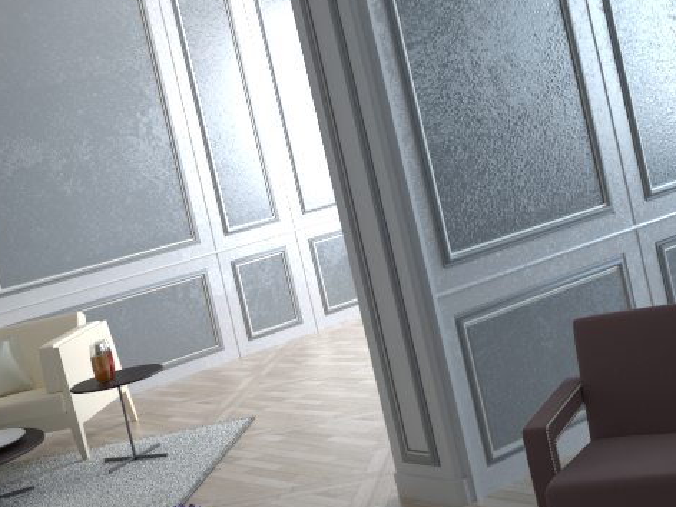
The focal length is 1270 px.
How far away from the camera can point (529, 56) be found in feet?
14.2

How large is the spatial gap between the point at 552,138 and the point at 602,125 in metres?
0.26

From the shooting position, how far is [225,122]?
7.84 m

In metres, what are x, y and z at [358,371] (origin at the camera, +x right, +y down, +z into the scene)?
(0.11, 0.60, 6.58)

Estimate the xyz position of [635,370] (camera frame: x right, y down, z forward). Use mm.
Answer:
(763, 298, 3274)

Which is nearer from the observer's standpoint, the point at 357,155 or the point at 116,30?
the point at 357,155

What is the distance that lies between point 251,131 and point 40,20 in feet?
4.87

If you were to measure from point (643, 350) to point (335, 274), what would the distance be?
5064 millimetres

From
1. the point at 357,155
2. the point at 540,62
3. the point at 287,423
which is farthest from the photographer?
the point at 287,423

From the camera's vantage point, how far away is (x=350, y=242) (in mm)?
4227

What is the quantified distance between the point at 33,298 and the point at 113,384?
5.80 ft

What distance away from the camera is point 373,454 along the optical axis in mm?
4931

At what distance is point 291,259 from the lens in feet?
26.5

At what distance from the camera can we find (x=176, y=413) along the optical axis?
6.60 metres

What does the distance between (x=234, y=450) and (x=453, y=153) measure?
200 centimetres

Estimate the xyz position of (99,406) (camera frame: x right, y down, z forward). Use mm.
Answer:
(-1147, 729, 6233)

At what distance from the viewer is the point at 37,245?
280 inches

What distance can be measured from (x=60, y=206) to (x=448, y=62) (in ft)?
12.0

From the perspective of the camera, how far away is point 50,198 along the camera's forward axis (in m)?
7.18

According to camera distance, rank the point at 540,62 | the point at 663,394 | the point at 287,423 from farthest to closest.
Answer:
the point at 287,423
the point at 540,62
the point at 663,394

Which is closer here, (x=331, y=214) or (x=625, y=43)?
(x=625, y=43)

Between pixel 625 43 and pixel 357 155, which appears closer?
pixel 357 155

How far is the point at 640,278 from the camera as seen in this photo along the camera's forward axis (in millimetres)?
4600
